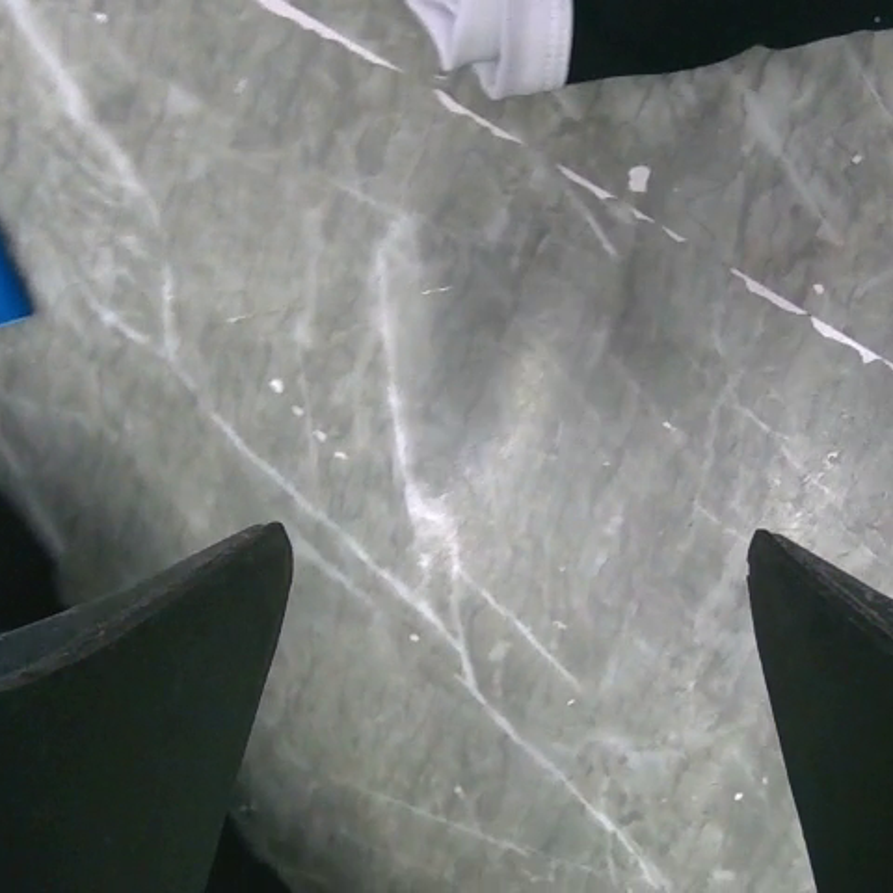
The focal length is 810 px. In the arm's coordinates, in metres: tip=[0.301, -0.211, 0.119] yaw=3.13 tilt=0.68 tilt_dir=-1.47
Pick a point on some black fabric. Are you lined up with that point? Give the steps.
Black fabric: pixel (635, 36)
Spot straight below the gripper: (562, 438)
Gap right in the picture: about 0.019 m
Gap up in the picture: about 0.111 m
Picture right, in the arm's axes = (cos(yaw), sin(yaw)) = (cos(3.13), sin(3.13)) = (-1.000, 0.012)
Picture up, in the arm's axes = (-sin(yaw), cos(yaw)) = (-0.012, -1.000)
Move = gap right * picture right + gap up * picture up = 0.019 * (-1.000, 0.012) + 0.111 * (-0.012, -1.000) = (-0.020, -0.111) m
Goal = tip + move = (0.301, -0.211) + (-0.020, -0.111) = (0.281, -0.322) m
Length of the move = sqrt((-0.020)^2 + (-0.111)^2) = 0.113 m
Lined up (within 0.02 m)? 0.113 >= 0.02, so no
